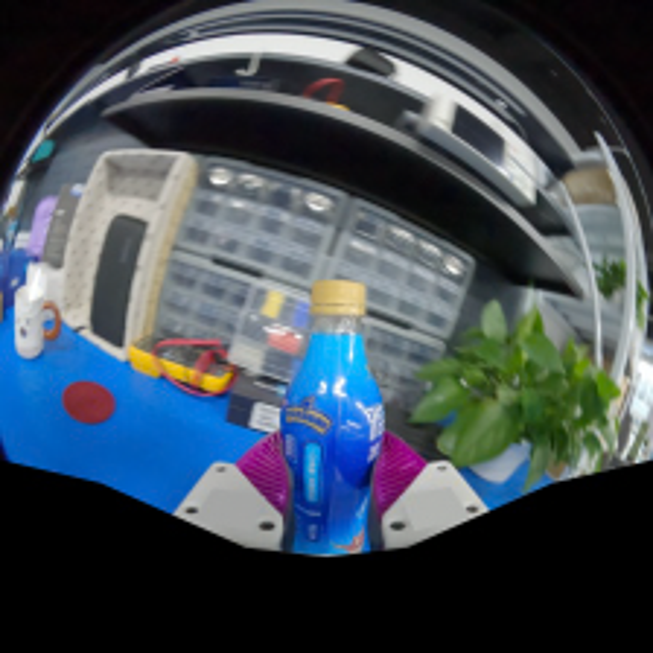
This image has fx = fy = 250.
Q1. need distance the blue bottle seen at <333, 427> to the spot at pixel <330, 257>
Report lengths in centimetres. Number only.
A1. 35.6

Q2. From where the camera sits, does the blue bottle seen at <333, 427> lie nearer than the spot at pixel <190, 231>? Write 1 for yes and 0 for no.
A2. 1

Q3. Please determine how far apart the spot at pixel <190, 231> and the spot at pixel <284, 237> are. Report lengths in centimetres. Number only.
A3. 17.1

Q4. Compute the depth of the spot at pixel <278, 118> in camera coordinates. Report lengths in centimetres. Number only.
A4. 27.3

